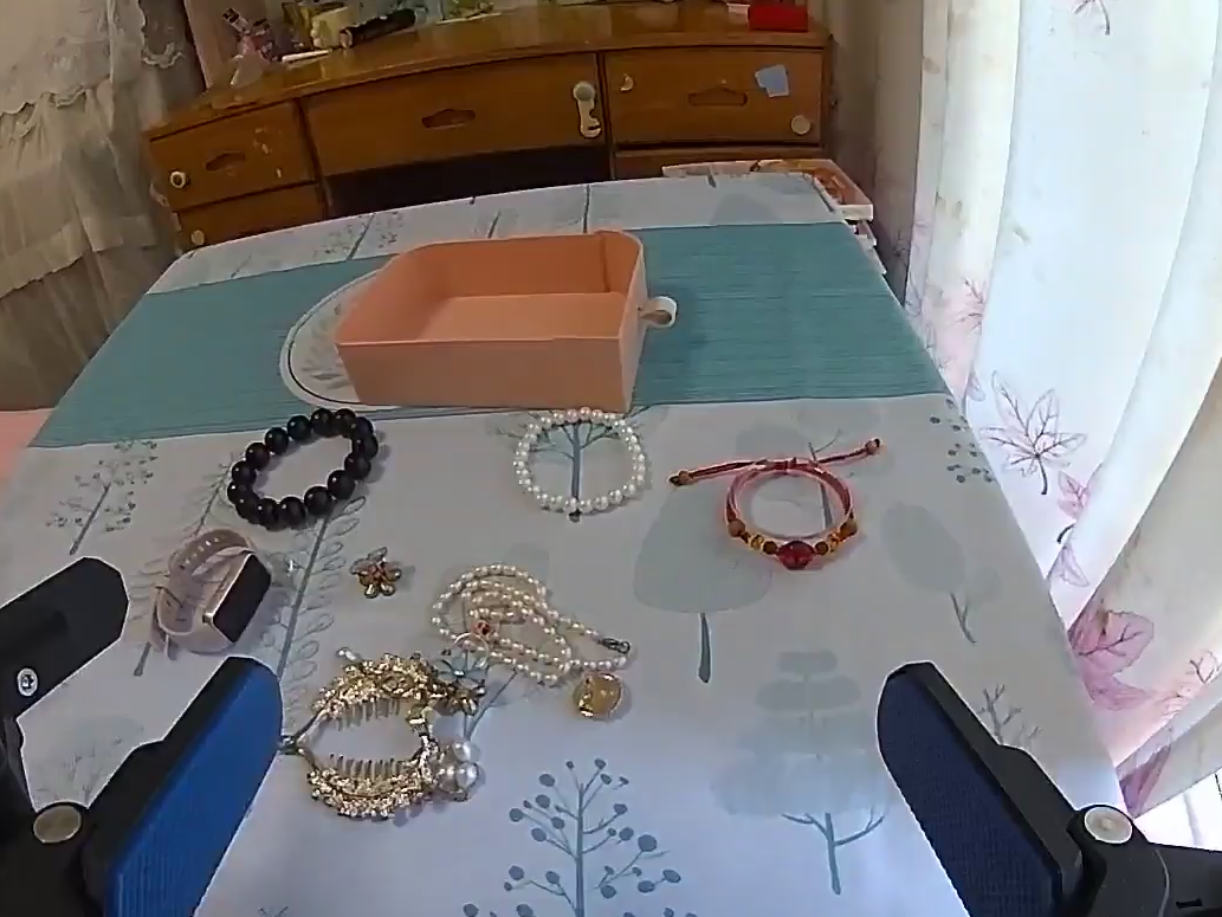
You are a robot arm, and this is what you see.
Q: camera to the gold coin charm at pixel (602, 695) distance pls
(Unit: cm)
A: 27.4 centimetres
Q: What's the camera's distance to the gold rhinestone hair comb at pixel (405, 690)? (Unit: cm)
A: 28.5 centimetres
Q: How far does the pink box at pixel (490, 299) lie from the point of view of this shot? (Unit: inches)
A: 19.9 inches
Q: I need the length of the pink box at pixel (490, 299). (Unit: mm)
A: 204 millimetres
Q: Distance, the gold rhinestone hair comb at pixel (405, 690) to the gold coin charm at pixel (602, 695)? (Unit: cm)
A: 8.2 centimetres
